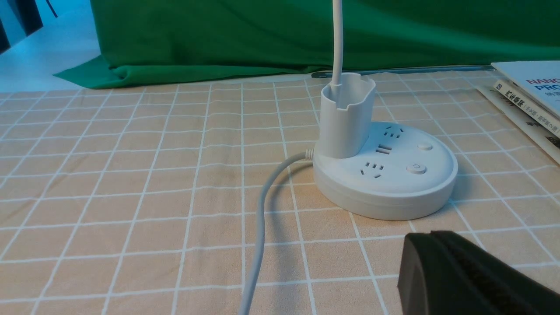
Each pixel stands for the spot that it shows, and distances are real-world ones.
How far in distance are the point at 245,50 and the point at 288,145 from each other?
22.5 cm

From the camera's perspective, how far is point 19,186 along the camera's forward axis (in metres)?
0.40

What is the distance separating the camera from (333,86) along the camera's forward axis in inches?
14.59

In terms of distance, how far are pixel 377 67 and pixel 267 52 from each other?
18.0 centimetres

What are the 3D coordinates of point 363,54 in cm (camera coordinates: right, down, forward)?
(13.0, -17.2, 63.0)

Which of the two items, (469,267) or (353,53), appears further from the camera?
(353,53)

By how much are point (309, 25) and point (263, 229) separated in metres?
0.37

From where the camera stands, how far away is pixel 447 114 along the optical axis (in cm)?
51.4

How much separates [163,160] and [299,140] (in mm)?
155

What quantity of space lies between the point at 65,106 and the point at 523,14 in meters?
0.69

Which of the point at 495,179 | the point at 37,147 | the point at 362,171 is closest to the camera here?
the point at 362,171

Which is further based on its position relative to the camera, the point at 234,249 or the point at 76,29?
the point at 76,29

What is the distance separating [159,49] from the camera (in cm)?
60.3

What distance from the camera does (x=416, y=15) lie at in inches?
24.20

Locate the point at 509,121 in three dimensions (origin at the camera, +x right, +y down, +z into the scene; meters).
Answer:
(0.284, -0.051, 0.494)

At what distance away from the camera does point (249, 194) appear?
15.00 inches

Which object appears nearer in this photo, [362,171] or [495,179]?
[362,171]

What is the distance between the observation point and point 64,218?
35.5 centimetres

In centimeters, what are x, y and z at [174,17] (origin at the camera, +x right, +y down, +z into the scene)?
(-15.6, -21.1, 57.8)

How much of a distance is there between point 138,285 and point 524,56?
66.4 cm

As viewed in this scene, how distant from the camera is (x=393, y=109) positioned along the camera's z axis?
52.9cm

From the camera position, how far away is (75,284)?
296mm

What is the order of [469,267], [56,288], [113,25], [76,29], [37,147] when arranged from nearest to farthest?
[469,267]
[56,288]
[37,147]
[113,25]
[76,29]
